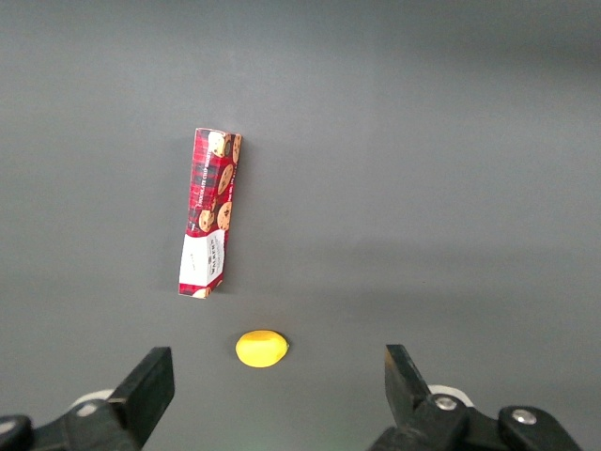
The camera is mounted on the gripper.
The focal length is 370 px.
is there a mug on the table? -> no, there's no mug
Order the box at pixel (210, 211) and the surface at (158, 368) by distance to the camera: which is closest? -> The surface at (158, 368)
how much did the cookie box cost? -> can't tell from the photo
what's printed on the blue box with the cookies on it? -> the box with cookies on it is actually red and white, with a plaid pattern and some lettering.
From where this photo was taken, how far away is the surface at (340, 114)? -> 53.1 centimetres
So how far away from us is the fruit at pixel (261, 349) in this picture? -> 56.7 centimetres
